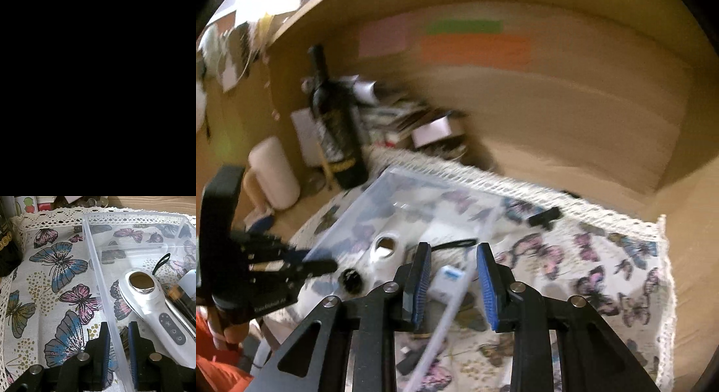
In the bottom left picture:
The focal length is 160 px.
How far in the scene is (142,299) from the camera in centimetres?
15.7

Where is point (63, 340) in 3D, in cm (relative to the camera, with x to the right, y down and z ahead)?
(-3.9, 5.1, 16.7)

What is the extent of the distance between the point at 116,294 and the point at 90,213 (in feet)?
0.35

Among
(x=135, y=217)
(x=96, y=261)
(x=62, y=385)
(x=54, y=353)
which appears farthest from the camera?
(x=135, y=217)

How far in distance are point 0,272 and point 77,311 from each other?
0.507 feet

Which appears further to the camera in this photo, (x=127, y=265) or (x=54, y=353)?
(x=127, y=265)

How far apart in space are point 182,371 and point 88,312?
0.14 m

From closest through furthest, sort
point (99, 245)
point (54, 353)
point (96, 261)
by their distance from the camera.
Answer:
point (96, 261) < point (54, 353) < point (99, 245)

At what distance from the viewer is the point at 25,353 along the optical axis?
0.15 metres

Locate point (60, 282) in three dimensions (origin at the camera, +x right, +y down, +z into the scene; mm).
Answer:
(-52, -15, 212)

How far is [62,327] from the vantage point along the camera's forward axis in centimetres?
17.5

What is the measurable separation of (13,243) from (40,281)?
8.4cm

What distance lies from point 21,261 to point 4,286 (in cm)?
5.1

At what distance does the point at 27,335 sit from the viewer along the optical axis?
168 millimetres

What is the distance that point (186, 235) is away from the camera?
201 millimetres

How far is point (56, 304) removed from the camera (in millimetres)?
192

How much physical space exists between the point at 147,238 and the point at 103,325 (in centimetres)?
17.0

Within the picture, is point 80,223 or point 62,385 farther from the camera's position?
point 80,223

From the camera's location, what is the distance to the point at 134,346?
87 mm

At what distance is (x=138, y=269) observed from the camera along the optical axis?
17.6cm

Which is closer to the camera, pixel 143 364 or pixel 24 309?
pixel 143 364

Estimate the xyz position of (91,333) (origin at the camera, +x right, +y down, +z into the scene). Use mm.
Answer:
(-8, 44, 172)

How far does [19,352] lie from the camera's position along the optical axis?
155 mm
